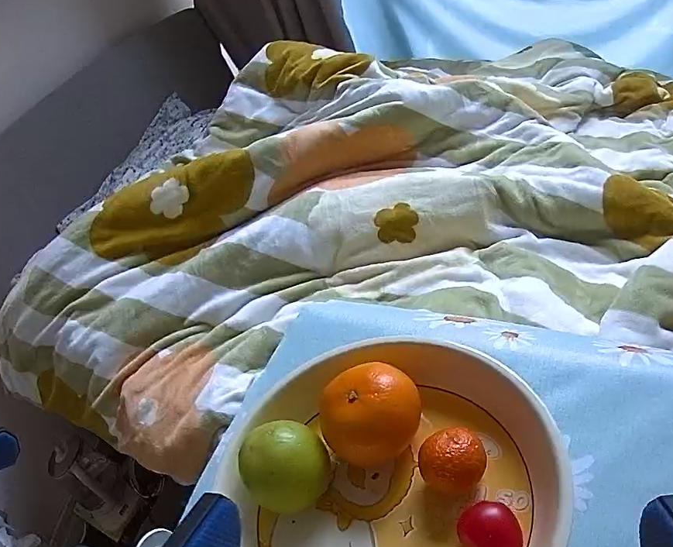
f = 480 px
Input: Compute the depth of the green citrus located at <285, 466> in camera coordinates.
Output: Estimated at 0.235 m.
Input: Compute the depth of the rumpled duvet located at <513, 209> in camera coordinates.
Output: Estimated at 0.636 m.
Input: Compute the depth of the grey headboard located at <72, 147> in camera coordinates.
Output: Estimated at 1.085 m.
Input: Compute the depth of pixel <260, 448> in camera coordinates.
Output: Estimated at 0.242 m.
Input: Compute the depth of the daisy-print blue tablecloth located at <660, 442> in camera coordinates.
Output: Estimated at 0.209 m.
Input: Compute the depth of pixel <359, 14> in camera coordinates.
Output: Estimated at 1.399 m.
